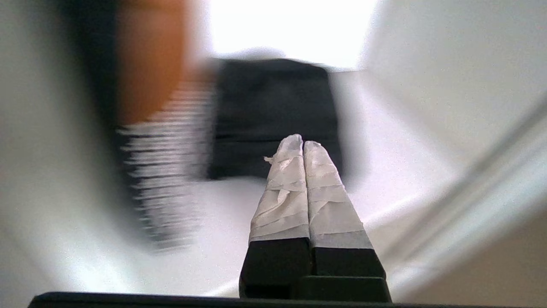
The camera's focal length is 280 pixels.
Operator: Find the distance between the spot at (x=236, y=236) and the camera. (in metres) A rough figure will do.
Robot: 0.44 metres
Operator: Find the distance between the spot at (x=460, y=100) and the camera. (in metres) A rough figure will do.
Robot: 0.67 metres
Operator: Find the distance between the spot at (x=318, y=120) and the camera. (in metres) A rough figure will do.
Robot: 0.56 metres
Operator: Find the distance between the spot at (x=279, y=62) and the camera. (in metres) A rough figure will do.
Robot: 0.64 metres
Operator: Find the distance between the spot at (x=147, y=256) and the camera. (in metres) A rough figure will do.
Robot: 0.39 metres
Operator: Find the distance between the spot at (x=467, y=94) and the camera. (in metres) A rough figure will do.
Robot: 0.66 metres
